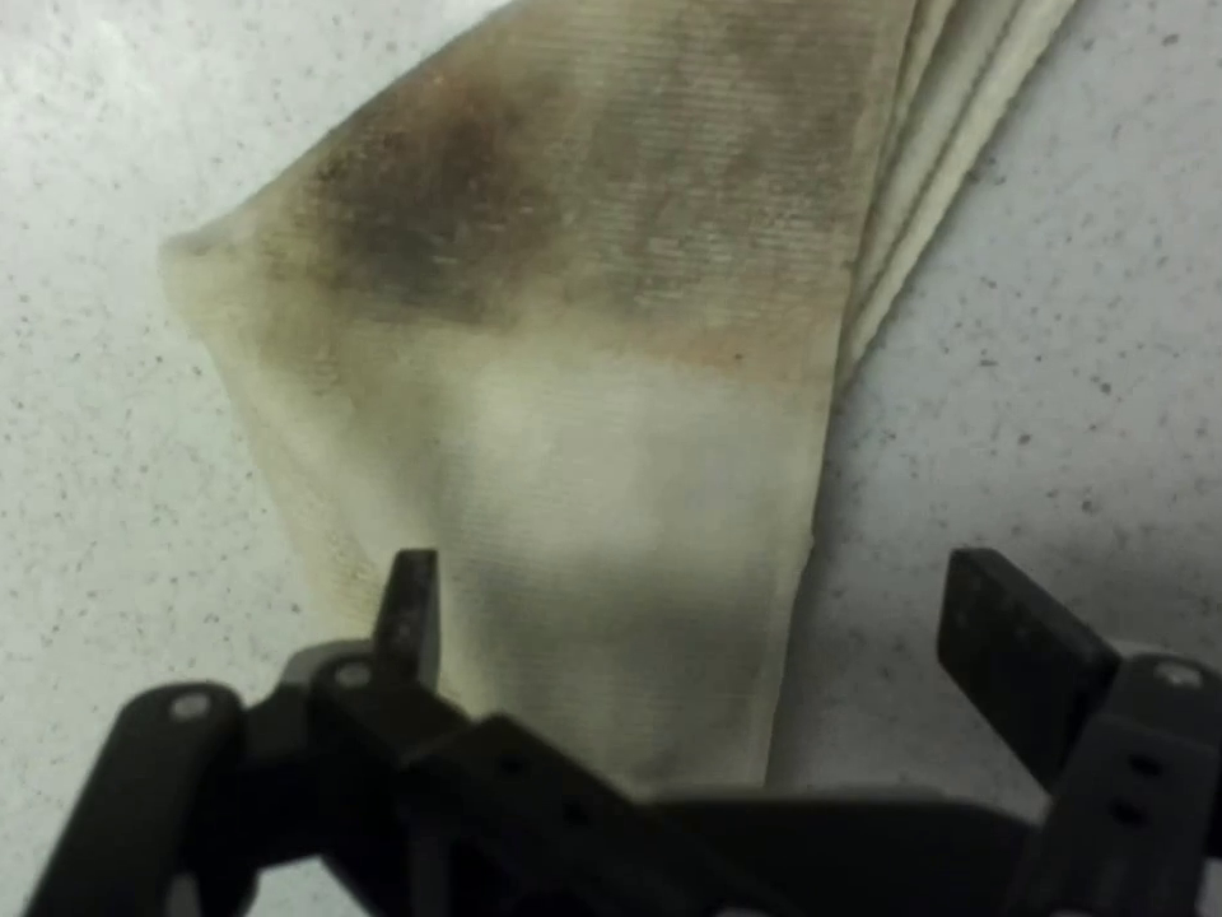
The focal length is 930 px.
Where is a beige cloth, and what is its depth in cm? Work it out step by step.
Position in the image: (516, 307)
Endpoints: (166, 245), (828, 409)
Span in the image = sqrt((828 - 166)**2 + (409 - 245)**2) = 682 px
Actual span ~ 13.3 cm
Distance from the camera = focal length * actual span / span in the image = 930 * 13.3 / 682 = 18.1 cm
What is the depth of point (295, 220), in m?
0.178
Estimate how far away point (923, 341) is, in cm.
18.5
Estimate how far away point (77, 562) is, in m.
0.232
